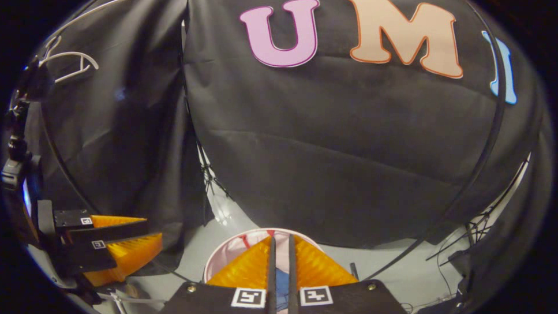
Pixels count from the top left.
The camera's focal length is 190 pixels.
Along the camera's viewing axis, the surface at 222,168 is 95.3 cm out.
The camera is separated from the surface at 315,82 by 50.3 cm.
The depth of the surface at 384,47 is 33.9 cm.
Measured from the camera, the surface at 179,234 is 95.1 cm away.
The estimated depth of the surface at 292,107 from the camera is 58.7 cm.
